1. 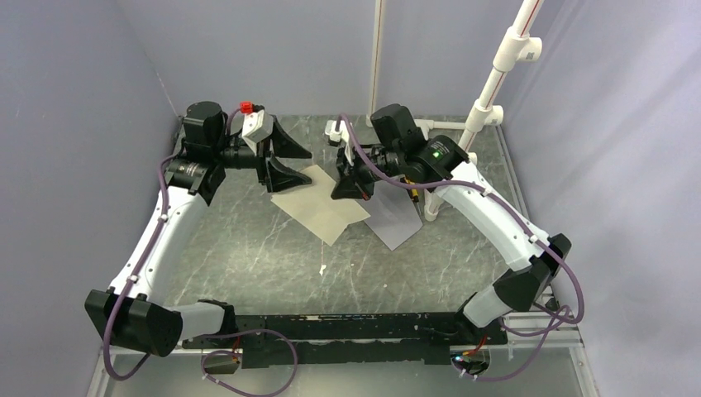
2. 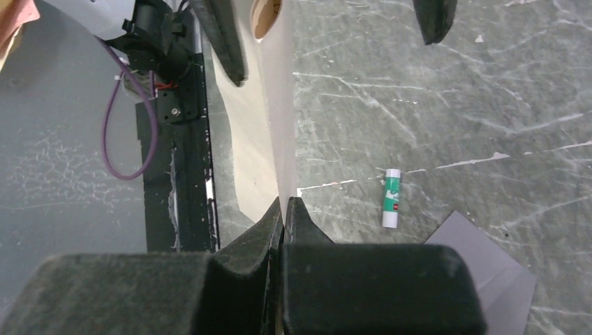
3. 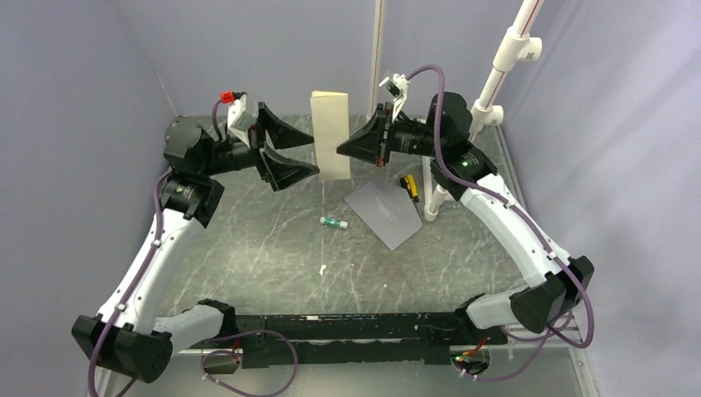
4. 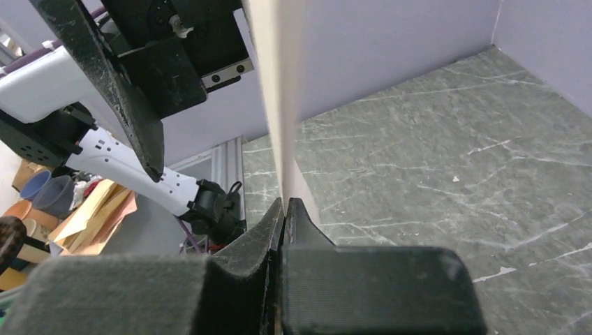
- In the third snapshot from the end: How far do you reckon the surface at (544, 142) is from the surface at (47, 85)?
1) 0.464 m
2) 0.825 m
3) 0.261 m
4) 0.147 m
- 2
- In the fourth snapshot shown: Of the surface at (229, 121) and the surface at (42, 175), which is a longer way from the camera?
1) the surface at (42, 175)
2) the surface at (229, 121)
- 1
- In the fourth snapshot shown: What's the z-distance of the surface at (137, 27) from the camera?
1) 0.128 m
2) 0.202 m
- 2
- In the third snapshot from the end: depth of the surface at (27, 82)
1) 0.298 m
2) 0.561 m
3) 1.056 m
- 2
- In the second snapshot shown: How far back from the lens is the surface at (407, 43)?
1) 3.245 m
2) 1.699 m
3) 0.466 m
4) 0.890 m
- 3
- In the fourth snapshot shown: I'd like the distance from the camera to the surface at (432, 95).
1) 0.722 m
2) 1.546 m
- 1
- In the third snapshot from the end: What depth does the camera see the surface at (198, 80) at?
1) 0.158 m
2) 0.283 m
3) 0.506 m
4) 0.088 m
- 3
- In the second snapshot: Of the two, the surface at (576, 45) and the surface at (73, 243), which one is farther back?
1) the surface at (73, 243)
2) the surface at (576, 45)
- 1
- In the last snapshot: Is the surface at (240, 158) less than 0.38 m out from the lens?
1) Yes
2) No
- 2
